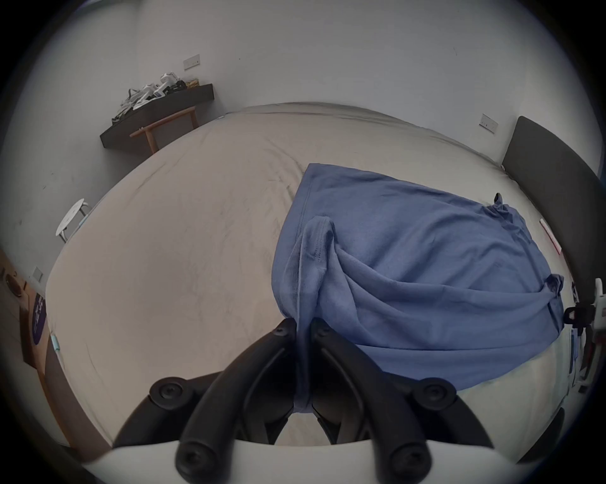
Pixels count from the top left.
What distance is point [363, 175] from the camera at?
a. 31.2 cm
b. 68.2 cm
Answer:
a
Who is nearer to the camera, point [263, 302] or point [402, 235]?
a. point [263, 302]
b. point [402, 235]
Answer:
a
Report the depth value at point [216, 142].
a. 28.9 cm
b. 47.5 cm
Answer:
b
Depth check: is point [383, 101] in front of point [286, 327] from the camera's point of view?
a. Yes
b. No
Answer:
b
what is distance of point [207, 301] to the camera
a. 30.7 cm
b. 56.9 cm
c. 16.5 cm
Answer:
c
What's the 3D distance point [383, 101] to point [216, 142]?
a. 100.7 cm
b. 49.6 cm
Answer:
a
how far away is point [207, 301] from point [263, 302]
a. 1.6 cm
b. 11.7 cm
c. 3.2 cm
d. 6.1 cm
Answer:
d
